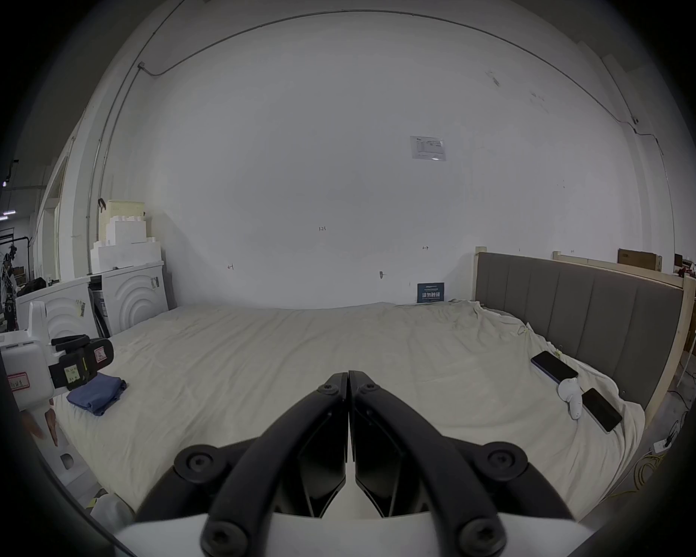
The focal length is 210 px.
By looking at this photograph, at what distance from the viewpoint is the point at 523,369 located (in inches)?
17.05

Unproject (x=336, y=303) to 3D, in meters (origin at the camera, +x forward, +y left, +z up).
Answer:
(1.279, 0.070, -0.149)

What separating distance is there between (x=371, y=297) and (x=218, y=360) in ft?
2.936

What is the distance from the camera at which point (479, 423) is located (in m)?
0.317

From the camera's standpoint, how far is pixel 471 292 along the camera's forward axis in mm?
1223

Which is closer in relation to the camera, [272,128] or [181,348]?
[181,348]

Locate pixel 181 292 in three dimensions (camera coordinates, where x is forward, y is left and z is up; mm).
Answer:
(1338, 1311, -103)

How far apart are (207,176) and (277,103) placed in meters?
0.709

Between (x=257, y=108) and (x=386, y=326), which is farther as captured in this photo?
(x=257, y=108)

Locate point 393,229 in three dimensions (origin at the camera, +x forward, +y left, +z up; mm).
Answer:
(1199, -265, 286)

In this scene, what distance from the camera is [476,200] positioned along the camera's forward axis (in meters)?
1.136

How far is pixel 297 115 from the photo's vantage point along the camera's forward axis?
110.6 cm

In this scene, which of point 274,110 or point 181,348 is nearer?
point 181,348

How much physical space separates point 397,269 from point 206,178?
1467 millimetres

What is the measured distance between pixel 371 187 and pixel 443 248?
561 mm

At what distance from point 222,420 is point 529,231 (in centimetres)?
188.0

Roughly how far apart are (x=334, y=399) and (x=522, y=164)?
183.9 centimetres

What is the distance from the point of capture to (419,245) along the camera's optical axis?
3.949ft

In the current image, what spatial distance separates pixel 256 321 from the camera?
100.4 cm

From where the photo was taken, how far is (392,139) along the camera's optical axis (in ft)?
3.640

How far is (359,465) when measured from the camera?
0.263ft
